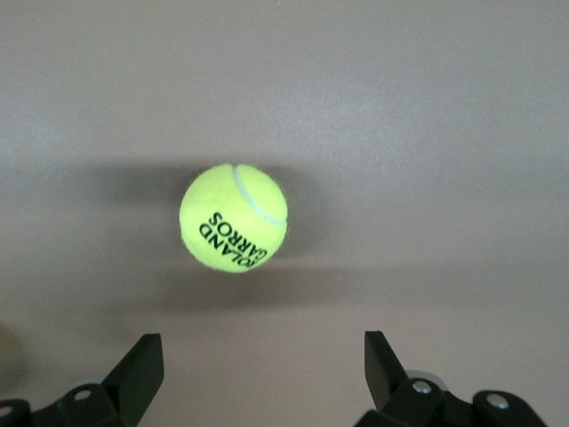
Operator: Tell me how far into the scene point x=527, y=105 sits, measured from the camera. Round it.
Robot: 25 cm
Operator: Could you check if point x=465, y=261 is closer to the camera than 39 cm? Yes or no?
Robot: yes
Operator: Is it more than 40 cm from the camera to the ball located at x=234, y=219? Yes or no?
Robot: no
